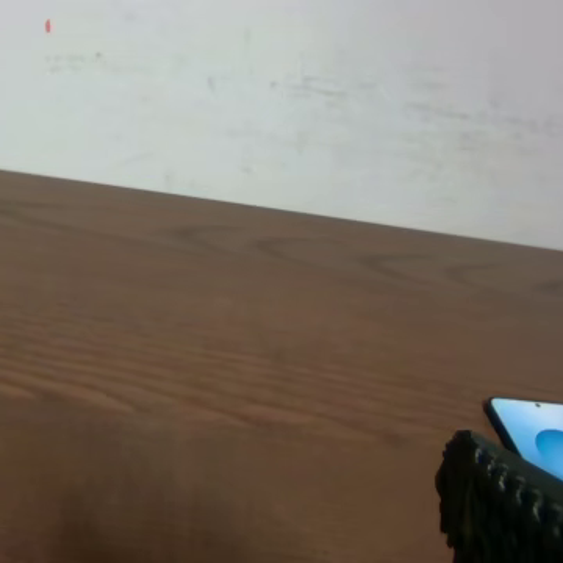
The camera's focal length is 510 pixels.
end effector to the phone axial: 189mm
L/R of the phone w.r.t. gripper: right
